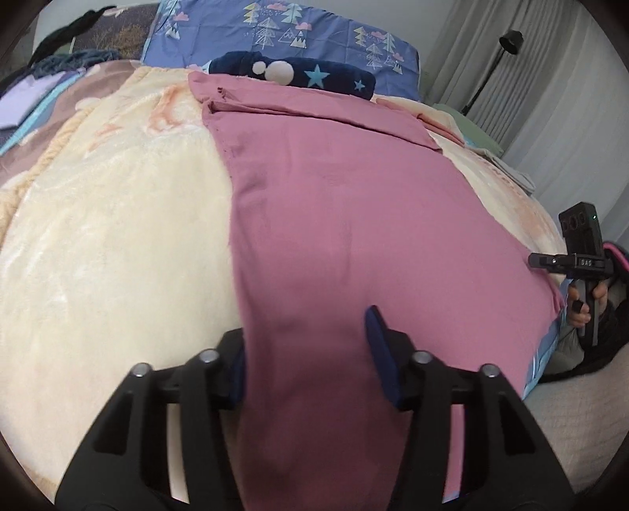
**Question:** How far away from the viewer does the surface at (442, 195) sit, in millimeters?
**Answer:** about 242 mm

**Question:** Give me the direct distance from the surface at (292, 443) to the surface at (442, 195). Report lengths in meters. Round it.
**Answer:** about 0.27 m

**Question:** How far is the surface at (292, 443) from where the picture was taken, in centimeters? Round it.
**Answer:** about 8 cm

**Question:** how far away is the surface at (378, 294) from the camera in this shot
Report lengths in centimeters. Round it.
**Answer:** about 14 cm

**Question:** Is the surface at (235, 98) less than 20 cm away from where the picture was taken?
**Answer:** no

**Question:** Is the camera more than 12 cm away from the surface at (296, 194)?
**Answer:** yes

